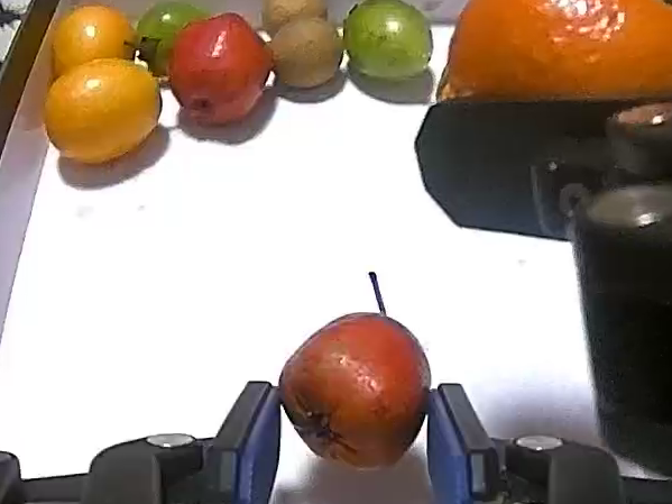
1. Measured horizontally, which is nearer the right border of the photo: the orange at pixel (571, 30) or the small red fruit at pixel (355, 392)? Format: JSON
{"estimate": "the orange"}
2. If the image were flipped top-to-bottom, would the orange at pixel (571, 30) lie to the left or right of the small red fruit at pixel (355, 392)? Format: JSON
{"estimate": "right"}
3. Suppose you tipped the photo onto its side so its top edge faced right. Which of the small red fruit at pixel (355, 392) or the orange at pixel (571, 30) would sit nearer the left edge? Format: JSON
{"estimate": "the small red fruit"}
